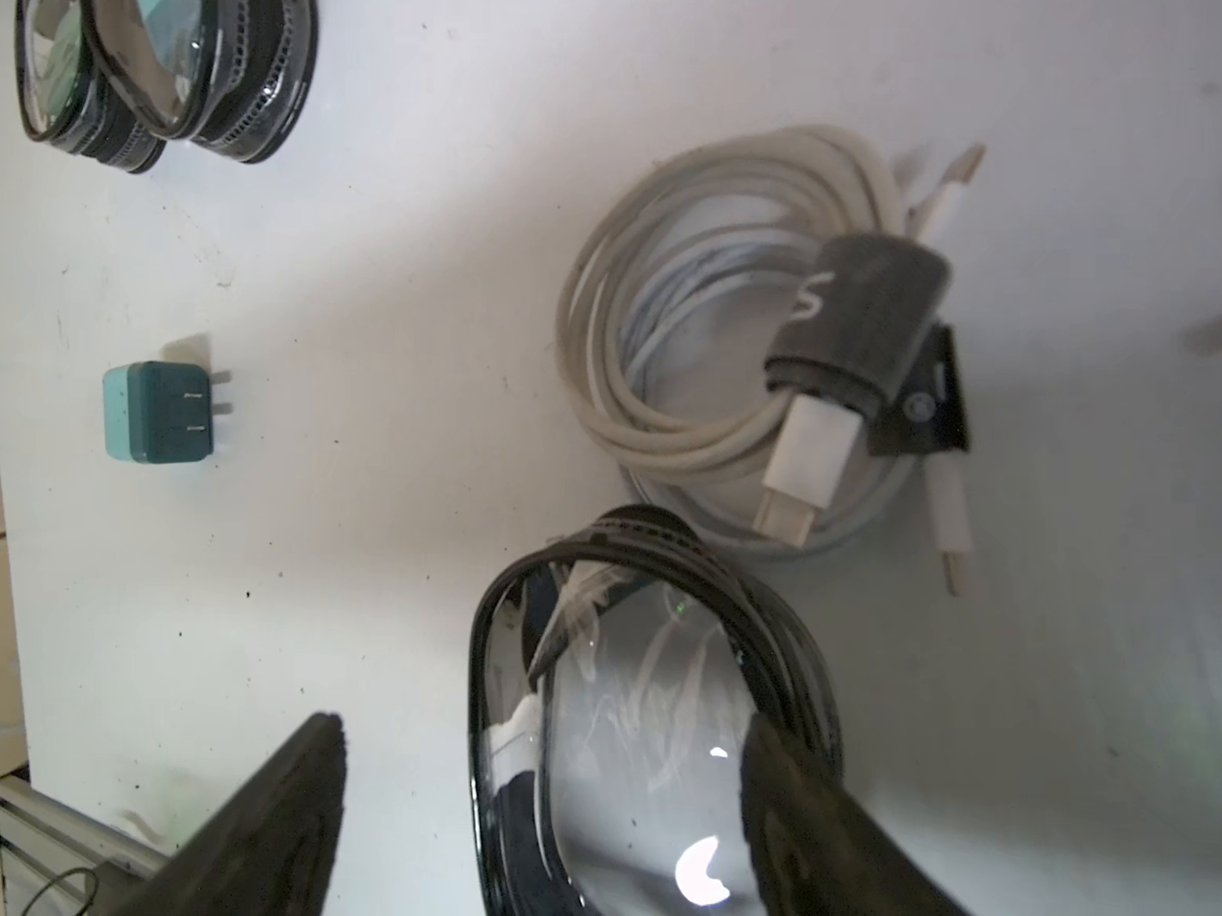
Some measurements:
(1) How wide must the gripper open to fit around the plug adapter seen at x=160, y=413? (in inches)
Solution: 1.8 in
